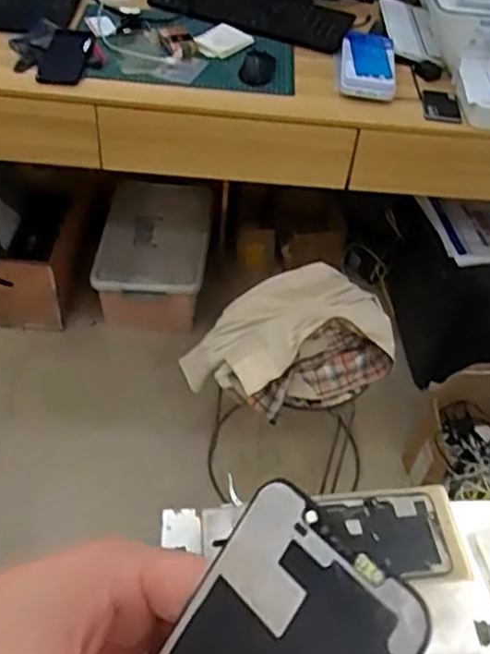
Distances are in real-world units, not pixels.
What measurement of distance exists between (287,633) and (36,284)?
1.555 metres

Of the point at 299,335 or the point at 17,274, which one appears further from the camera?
the point at 17,274

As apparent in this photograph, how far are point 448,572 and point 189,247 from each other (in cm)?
122.4

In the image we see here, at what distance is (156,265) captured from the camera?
1647mm

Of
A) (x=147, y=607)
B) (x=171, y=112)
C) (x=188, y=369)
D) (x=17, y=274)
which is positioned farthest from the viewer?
(x=17, y=274)

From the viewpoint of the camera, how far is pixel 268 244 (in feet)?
6.132

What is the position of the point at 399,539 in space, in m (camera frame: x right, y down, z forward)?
(0.126, 0.170, 0.559)

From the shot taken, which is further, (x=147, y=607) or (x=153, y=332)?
(x=153, y=332)

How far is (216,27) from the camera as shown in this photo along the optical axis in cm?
127.1

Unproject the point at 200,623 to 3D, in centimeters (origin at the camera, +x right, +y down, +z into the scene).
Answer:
(-1.4, 9.5, 22.9)

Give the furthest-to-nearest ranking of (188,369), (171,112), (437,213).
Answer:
(437,213) > (188,369) > (171,112)

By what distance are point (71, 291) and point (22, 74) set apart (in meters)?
0.849

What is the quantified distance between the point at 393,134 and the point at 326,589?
107.7 cm

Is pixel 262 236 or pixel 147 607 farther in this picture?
pixel 262 236

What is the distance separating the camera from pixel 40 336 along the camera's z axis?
177.2 centimetres

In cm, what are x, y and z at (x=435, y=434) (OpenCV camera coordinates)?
(38.5, 21.4, 136.2)

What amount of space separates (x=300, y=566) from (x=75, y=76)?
1.130m

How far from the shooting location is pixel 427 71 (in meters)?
1.256

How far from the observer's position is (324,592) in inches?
8.24

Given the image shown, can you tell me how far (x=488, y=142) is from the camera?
116.6 cm

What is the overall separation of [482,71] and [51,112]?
0.792 metres

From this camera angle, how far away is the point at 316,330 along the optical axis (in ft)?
3.775

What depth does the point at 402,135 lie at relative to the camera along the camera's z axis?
1.166 m
